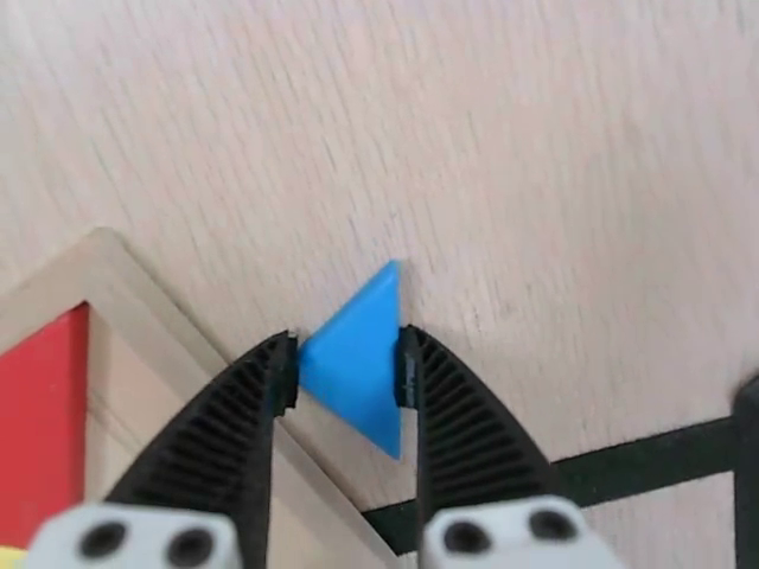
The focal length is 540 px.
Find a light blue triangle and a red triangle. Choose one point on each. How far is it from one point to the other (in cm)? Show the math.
Light blue triangle: at (349, 356), depth ≈ 12.0 cm
Red triangle: at (43, 372), depth ≈ 11.9 cm
Difference across the image ≈ 6.7 cm
Depth difference = 12.0 - 11.9 = 0.1 cm
Distance = √(difference across the image² + depth difference²) = √(6.7² + 0.1²) = 6.7 cm
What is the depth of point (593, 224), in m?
0.122
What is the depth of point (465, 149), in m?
0.114
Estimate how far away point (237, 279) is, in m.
0.121
